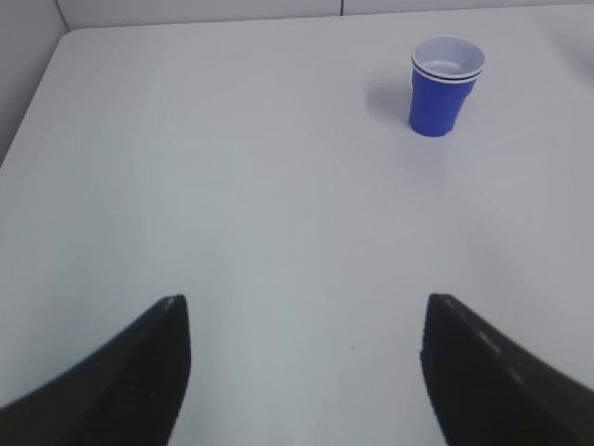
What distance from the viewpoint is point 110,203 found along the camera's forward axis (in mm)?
431

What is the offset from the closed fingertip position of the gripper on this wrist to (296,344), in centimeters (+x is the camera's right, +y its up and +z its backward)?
(-0.2, -6.9, -21.7)

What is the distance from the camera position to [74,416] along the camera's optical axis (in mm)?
67

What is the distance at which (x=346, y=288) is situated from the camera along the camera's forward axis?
1.203ft

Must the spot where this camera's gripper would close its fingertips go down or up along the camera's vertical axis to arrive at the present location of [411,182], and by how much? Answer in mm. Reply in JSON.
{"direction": "up", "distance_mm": 56}

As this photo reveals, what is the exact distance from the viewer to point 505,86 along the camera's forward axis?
0.530 meters

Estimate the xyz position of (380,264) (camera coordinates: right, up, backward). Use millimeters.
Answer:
(69, -47, -380)

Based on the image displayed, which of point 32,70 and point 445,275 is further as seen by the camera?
point 32,70

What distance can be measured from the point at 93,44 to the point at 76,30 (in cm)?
5.1

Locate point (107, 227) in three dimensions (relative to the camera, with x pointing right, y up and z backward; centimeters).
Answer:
(-17.0, -1.7, -41.3)

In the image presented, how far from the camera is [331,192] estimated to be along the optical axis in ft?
1.424

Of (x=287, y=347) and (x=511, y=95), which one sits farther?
(x=511, y=95)

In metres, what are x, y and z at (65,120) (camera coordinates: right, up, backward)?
(-0.256, 0.097, -0.509)

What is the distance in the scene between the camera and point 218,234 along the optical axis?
0.405 meters

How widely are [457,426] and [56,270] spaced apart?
37.0cm

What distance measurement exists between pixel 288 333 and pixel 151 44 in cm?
44.4

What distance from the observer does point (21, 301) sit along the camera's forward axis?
0.366 m

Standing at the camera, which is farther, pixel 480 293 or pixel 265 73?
pixel 265 73

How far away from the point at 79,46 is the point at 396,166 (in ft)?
1.457

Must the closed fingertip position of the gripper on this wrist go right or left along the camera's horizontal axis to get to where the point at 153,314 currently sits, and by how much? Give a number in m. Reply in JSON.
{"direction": "left", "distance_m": 0.035}

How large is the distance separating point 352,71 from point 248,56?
13.4 centimetres

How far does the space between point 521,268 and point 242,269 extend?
8.99 inches

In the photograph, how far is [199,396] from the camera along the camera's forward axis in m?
0.314

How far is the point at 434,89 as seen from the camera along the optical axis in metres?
0.435

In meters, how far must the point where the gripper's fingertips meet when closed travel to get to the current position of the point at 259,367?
0.224
